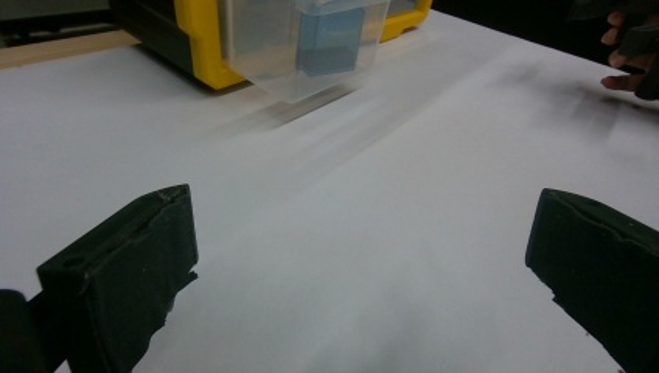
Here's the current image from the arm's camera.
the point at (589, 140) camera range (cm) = 33.3
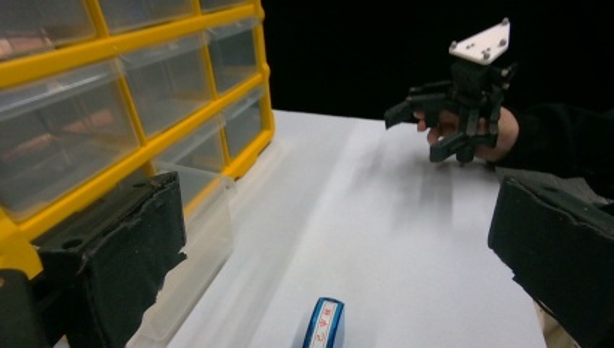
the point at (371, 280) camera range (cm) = 30.7
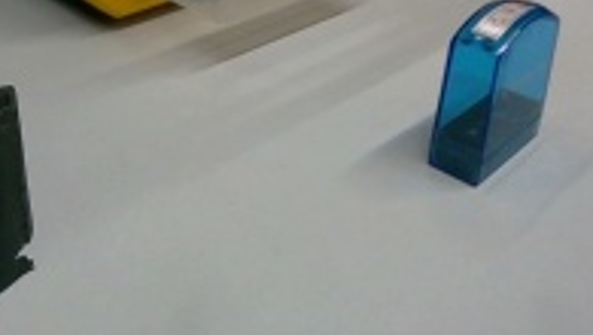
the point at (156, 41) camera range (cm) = 33.3
